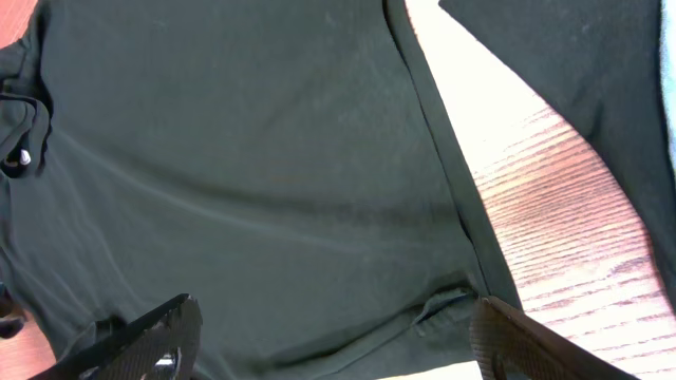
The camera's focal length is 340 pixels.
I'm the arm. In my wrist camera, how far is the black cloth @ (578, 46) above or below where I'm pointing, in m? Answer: up: 0.065 m
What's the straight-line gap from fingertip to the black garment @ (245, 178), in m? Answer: 0.202 m
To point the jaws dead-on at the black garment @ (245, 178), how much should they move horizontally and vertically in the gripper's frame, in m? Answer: left: 0.074 m, then down: 0.037 m
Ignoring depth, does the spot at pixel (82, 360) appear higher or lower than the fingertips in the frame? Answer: lower
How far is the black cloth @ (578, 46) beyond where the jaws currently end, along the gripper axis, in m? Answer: 0.110 m
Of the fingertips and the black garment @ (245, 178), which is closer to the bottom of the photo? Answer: the fingertips
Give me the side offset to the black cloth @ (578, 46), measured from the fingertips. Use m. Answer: right: 0.119 m
